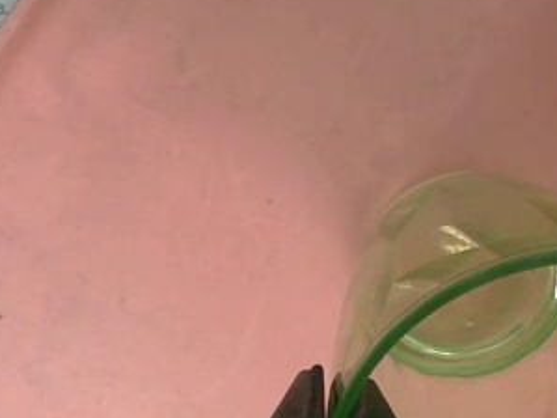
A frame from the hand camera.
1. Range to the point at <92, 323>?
About 20.6cm
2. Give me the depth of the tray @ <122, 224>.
About 20.1cm
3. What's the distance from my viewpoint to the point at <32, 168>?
About 19.6cm
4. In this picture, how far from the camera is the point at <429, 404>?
About 20.1cm
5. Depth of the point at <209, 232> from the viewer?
About 20.4cm
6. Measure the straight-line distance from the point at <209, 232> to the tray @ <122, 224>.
About 2.3cm
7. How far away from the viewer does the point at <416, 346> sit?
About 19.5cm
